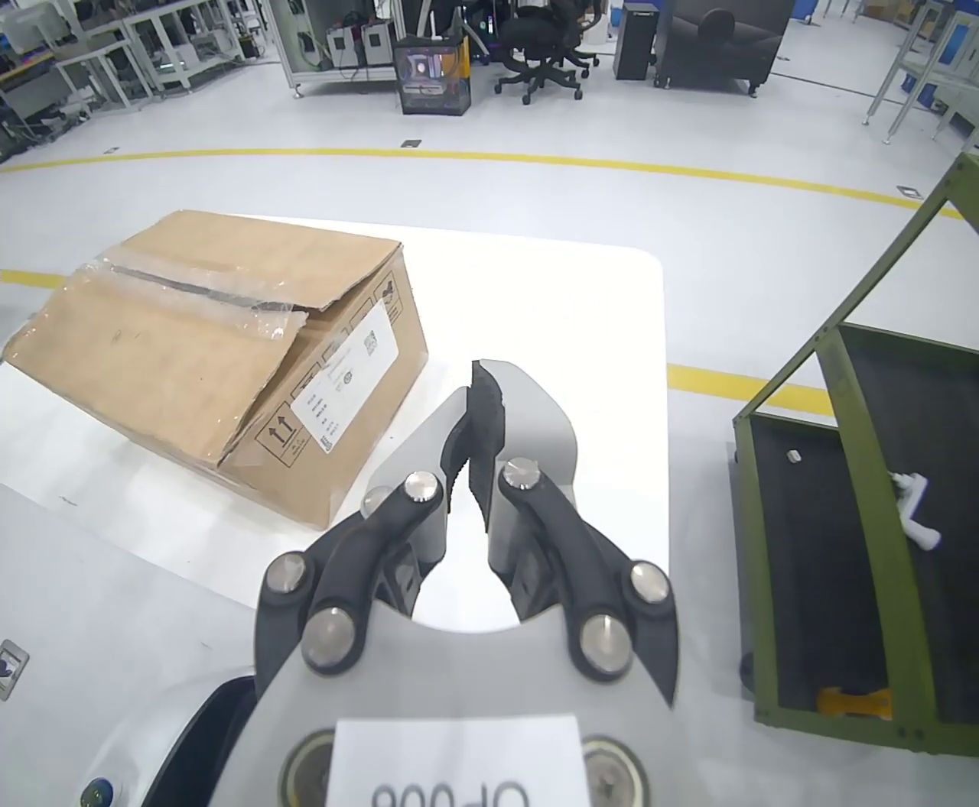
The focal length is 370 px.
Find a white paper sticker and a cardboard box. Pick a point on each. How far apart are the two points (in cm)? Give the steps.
White paper sticker: pixel (341, 387), depth ~ 31.5 cm
Cardboard box: pixel (260, 354), depth ~ 25.9 cm
Offset across the image ~ 4.5 cm
Depth offset = 31.5 - 25.9 = 5.6 cm
Distance = sqrt(offset across the image**2 + depth offset**2) = sqrt(4.5**2 + 5.6**2) = 7.2 cm
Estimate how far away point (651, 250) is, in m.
1.549
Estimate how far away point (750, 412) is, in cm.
89.3
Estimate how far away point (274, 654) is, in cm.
6.1
